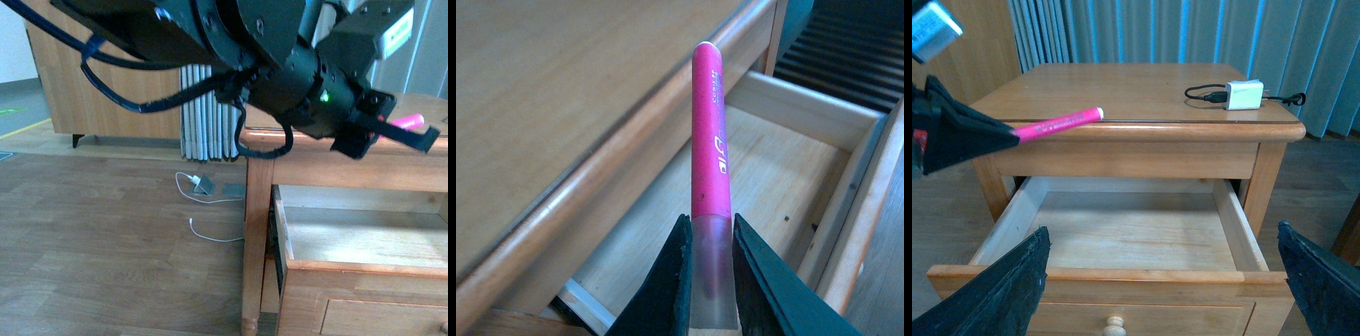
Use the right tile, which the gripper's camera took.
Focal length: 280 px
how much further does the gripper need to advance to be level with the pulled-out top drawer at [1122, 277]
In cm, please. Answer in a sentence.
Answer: The fingertips would come level with the pulled-out top drawer at [1122, 277] after a forward move of 11 cm.
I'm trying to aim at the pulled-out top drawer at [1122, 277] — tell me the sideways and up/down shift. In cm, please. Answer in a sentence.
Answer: Depth aside, aligning with the pulled-out top drawer at [1122, 277] needs a move of 2 cm to the left and 16 cm down.
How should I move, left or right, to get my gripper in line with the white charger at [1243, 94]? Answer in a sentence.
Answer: From the hand's current position, the white charger at [1243, 94] is to the right.
